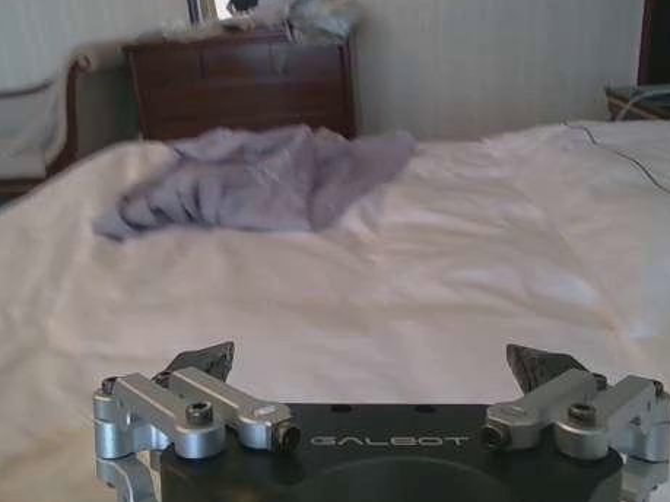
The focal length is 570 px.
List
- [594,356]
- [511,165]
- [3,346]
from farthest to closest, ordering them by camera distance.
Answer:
[511,165] > [3,346] > [594,356]

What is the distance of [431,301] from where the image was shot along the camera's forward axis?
653mm

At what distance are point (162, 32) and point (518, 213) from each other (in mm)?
2634

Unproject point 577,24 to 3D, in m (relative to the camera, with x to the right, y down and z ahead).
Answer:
(1.327, -1.243, 3.041)

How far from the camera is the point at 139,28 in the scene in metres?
3.308

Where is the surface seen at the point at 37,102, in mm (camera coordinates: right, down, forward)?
(-1793, -894, 3409)

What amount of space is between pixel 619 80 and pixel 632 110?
5.028 ft

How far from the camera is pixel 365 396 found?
513mm

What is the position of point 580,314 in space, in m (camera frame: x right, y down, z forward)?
(0.259, 0.067, 0.603)

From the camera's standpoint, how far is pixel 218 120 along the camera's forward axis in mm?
2972

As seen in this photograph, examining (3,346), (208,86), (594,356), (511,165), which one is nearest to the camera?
(594,356)

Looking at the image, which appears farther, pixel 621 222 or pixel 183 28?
pixel 183 28

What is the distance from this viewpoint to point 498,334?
57.4cm

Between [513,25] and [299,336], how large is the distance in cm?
299.3

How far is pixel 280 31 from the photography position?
2768 mm

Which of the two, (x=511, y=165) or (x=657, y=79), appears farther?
(x=657, y=79)

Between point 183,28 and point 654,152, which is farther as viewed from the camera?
point 183,28

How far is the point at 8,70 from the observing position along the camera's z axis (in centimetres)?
349.3

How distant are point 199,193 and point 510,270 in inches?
20.70

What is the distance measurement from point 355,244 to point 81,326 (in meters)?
0.393

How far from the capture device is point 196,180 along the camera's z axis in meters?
0.943

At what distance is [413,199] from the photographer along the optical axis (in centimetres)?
101.9

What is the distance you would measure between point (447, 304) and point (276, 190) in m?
0.439
